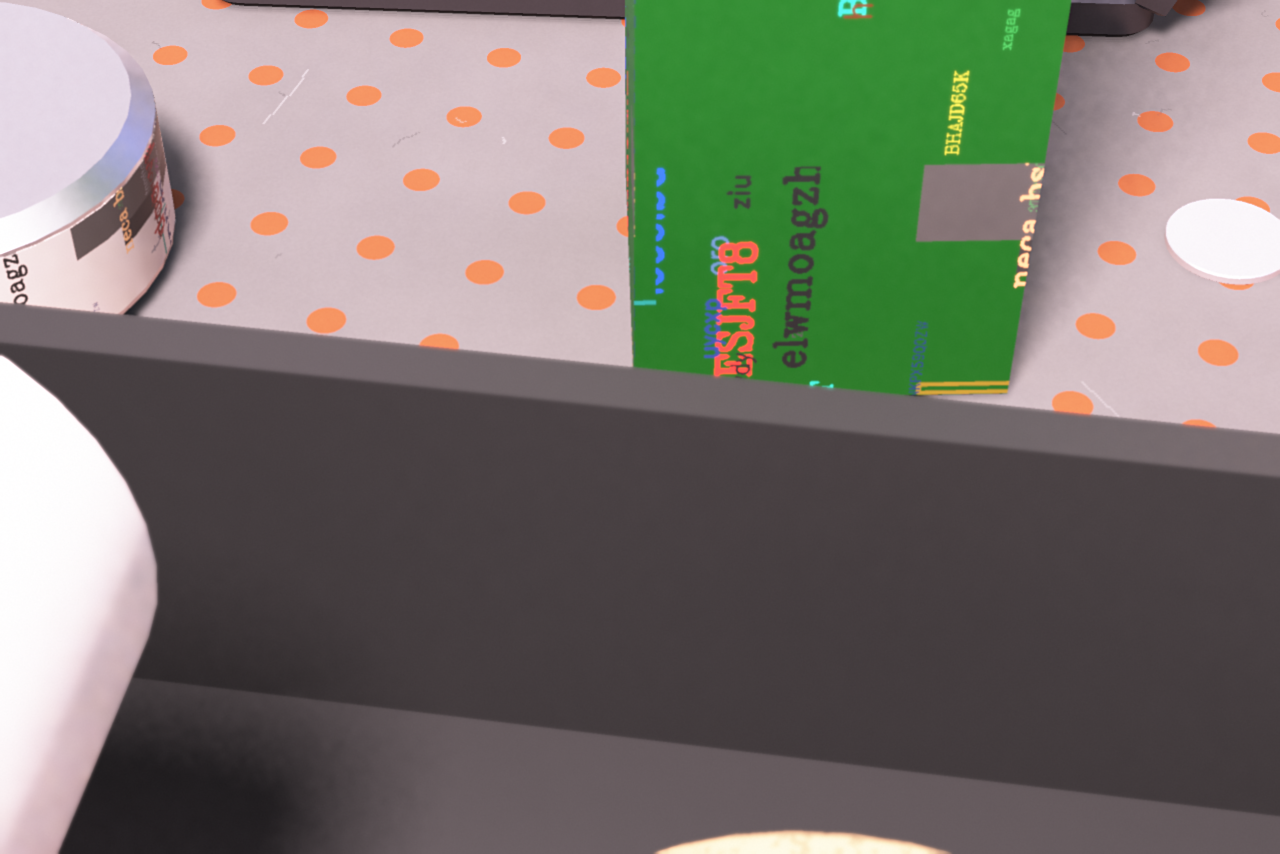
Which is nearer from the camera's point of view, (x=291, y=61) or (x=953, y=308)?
(x=953, y=308)

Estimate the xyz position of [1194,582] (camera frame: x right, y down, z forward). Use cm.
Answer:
(7.7, 2.2, 30.7)

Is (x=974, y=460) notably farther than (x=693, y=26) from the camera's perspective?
No

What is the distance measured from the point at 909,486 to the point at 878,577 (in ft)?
0.063

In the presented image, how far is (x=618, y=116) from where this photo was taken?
476 millimetres

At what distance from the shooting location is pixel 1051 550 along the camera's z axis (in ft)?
1.008

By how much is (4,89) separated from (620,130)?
0.128 metres

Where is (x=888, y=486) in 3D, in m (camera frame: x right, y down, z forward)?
(0.034, 0.008, 0.303)

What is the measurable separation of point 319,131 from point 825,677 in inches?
7.75

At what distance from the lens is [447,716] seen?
35.3cm

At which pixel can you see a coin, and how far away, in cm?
(1225, 241), 44.2 cm

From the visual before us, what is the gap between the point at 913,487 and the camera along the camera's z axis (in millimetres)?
303

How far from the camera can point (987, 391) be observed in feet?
1.349

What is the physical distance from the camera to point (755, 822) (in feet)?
1.111

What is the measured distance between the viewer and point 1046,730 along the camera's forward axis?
33.4cm

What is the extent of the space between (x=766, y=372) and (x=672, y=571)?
9.2 centimetres

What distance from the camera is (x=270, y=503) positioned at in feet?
1.065

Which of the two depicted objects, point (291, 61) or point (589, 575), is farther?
point (291, 61)
